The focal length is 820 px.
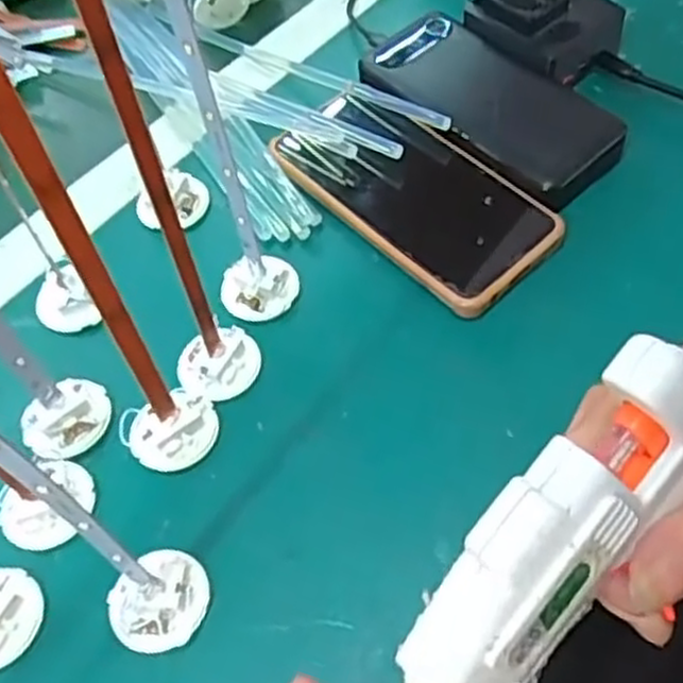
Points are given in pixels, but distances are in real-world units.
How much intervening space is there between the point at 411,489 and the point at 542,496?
0.538 feet

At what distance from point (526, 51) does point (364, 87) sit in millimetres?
100

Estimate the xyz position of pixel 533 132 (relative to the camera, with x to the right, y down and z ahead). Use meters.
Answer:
(0.107, -0.116, 0.442)

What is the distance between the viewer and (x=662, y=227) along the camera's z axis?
43.7 centimetres

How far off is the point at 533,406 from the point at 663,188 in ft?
0.530

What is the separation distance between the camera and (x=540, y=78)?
467 mm

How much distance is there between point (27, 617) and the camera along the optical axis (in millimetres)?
349

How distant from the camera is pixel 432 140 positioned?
46.3 cm

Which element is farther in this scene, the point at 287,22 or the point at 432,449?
the point at 287,22

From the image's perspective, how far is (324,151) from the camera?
1.509ft

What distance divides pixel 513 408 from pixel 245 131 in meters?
0.222

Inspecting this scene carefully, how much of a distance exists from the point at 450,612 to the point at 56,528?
8.36 inches

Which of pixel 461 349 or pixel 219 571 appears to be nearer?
pixel 219 571

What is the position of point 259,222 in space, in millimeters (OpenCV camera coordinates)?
(-44, -65, 449)

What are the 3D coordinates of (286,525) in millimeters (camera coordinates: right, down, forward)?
(-23, 79, 367)

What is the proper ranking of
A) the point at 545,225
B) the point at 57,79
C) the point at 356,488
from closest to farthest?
the point at 356,488 → the point at 545,225 → the point at 57,79

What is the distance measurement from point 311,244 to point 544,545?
10.71 inches

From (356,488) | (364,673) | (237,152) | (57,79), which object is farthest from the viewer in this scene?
(57,79)

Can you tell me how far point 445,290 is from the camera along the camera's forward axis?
409 millimetres

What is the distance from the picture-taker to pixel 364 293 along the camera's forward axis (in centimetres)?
42.8

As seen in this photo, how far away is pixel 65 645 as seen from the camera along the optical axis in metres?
0.349

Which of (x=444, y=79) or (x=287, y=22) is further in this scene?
(x=287, y=22)

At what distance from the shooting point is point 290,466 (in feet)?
1.252
